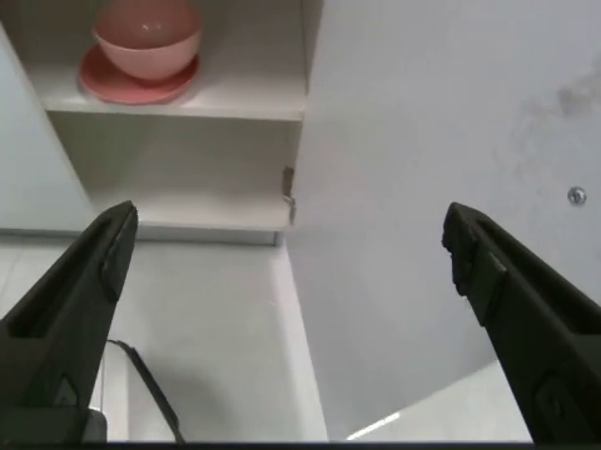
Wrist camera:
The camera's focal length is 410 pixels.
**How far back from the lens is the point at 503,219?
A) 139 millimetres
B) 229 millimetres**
B

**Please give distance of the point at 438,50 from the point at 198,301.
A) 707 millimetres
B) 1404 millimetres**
A

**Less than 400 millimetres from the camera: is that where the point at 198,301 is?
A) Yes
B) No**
B

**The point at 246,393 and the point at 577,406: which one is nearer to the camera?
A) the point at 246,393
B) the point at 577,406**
B

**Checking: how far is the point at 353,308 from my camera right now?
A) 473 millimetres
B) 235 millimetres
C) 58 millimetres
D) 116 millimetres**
A

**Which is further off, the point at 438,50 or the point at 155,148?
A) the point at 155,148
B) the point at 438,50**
A

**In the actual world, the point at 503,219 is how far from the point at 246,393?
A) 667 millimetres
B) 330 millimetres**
A

